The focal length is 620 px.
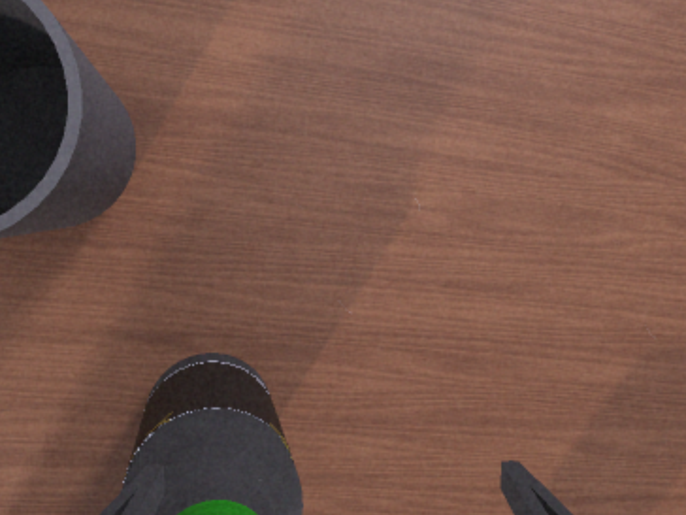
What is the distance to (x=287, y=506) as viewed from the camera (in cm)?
17.3

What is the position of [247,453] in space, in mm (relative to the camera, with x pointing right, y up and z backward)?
(-26, -54, -171)

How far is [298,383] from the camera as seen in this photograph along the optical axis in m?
0.267

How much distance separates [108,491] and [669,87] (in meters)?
0.310

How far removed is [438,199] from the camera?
275 mm

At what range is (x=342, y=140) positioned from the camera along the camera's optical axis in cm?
26.3

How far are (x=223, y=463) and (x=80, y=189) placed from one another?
0.083m

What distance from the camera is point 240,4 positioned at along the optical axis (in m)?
0.249

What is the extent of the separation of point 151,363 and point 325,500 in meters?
0.098

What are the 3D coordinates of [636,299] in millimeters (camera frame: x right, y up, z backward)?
(140, -20, -301)

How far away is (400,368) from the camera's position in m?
0.277

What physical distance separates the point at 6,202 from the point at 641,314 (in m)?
0.286

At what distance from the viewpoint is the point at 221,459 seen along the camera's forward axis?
166mm

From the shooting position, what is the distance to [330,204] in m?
0.264
